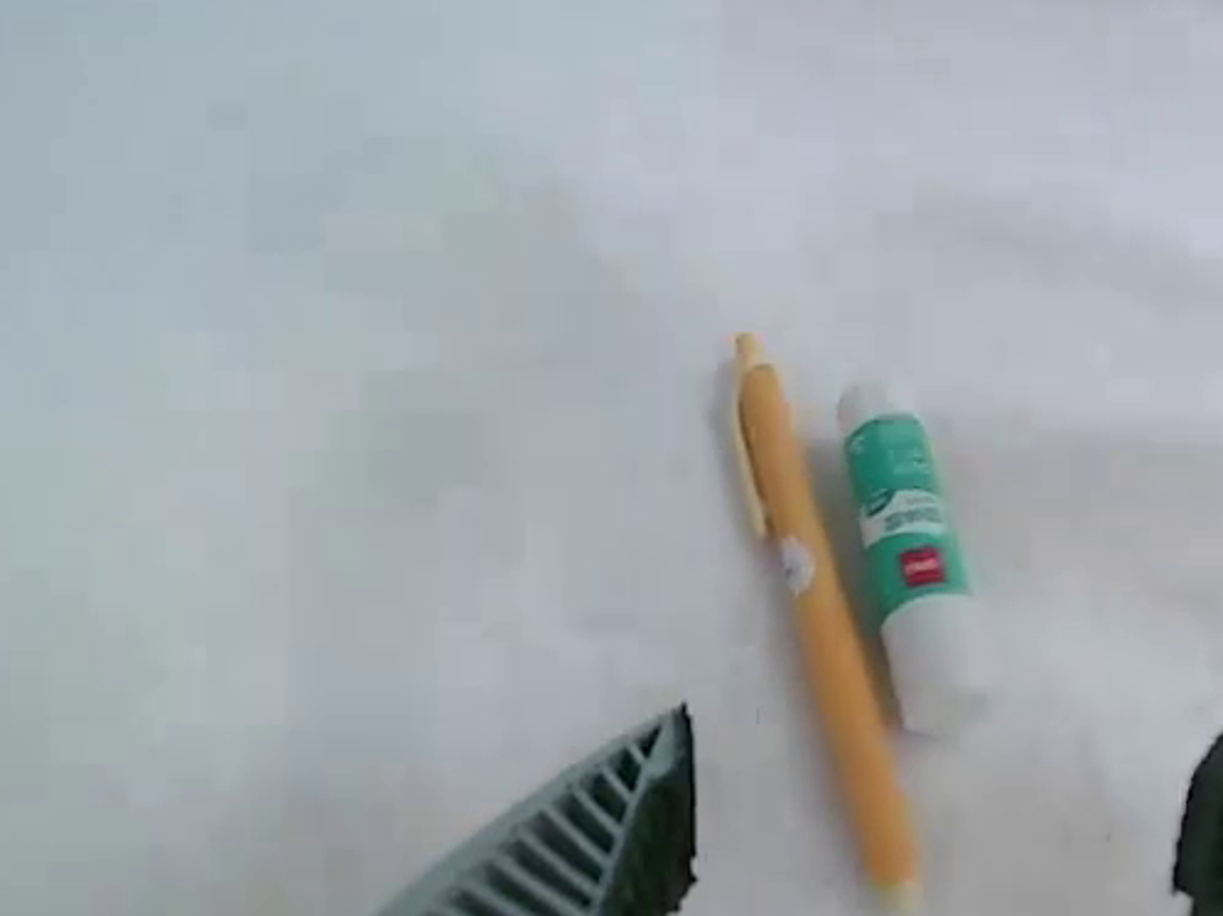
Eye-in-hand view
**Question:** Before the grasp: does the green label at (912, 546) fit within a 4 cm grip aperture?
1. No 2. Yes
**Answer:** 2

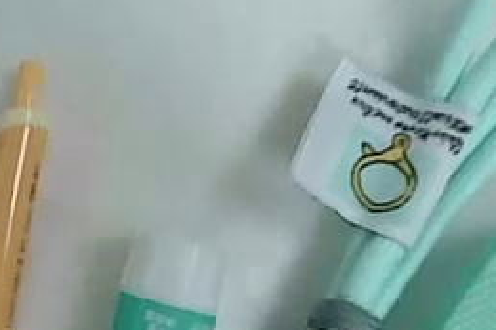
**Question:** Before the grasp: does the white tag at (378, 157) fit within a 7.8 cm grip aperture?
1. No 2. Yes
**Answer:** 2

